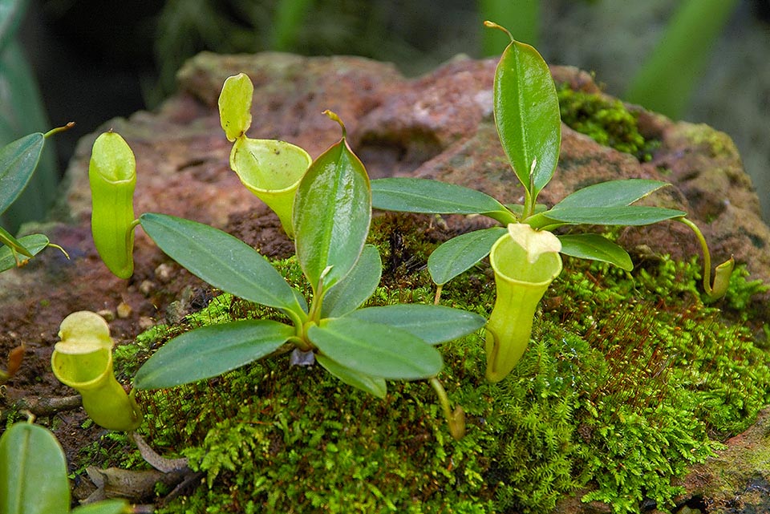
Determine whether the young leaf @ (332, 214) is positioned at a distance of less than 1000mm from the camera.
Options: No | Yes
Yes
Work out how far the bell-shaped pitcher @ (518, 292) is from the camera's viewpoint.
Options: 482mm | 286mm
482mm
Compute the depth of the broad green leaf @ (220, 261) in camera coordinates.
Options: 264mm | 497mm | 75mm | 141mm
497mm
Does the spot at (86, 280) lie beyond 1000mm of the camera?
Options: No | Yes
No
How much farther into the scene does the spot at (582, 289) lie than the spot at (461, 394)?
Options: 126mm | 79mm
79mm
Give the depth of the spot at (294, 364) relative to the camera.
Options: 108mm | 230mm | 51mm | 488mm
488mm
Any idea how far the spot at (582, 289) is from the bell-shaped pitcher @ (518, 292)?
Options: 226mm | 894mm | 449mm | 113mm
113mm
